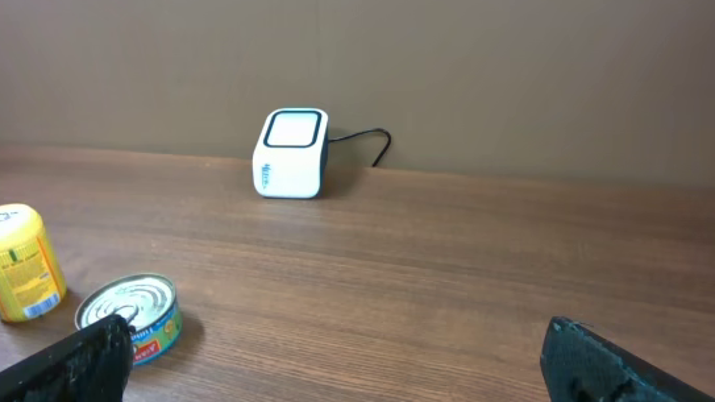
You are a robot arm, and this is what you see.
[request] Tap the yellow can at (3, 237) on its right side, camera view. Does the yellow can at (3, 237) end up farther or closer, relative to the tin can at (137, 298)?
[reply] farther
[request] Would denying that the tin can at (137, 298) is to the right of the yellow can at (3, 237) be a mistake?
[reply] yes
